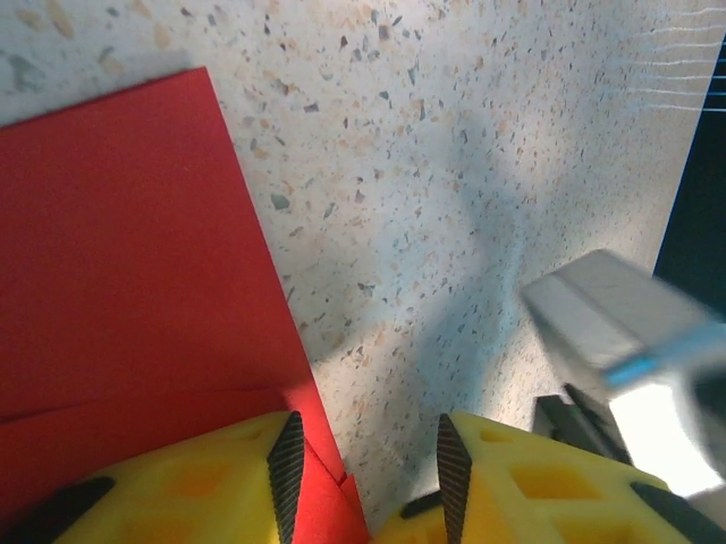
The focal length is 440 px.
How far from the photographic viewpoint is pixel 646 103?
0.272m

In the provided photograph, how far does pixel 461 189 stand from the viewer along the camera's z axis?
5.00 inches

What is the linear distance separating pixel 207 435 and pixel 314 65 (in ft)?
0.222

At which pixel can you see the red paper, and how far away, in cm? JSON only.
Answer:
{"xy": [125, 261], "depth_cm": 6.1}

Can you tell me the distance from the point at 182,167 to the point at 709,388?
0.298 ft

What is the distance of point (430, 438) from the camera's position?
158 millimetres

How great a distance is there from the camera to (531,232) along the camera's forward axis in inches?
7.05

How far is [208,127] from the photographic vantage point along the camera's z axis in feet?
0.213

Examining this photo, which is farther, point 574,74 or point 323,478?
point 574,74

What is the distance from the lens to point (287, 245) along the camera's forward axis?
0.274ft

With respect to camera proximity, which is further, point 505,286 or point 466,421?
point 505,286

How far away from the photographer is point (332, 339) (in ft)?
0.333

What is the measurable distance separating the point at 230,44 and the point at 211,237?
29mm

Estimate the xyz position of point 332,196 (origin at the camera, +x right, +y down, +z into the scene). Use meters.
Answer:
(-0.006, -0.015, 0.089)

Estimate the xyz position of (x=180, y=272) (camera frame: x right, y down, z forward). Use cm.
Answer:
(-2.8, 0.0, 6.7)

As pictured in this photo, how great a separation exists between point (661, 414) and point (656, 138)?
12.85 inches

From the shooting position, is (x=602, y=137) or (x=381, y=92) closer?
(x=381, y=92)

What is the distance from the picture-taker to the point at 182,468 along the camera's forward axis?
6.8cm
